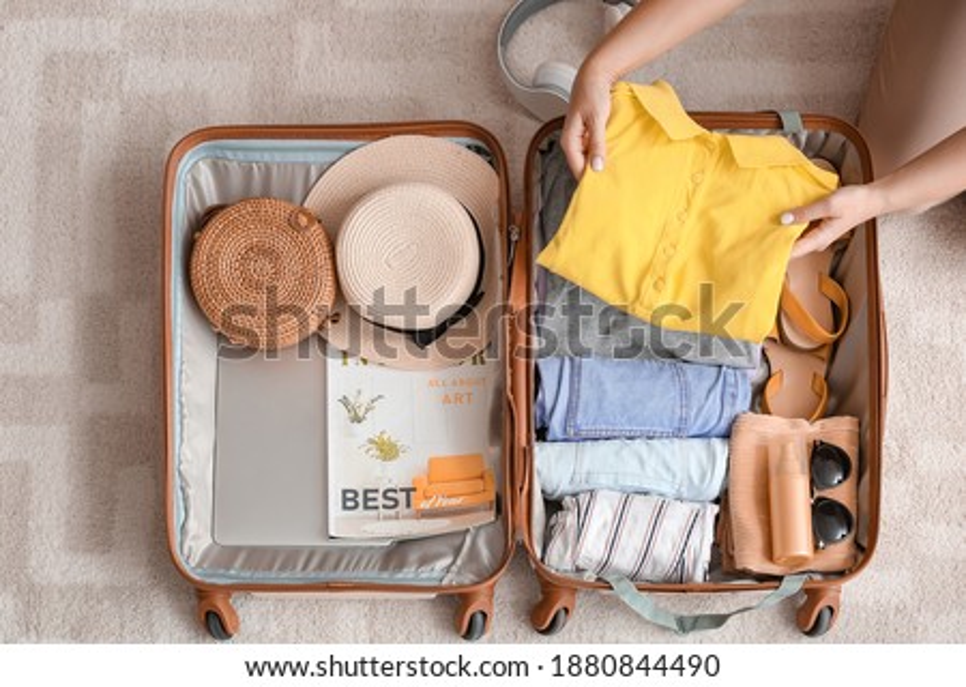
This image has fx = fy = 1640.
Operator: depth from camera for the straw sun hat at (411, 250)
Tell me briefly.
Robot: Somewhere near 193 centimetres.
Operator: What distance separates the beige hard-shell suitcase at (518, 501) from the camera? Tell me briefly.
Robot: 188 centimetres or so.
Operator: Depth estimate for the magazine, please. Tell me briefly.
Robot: Somewhere near 196 centimetres.
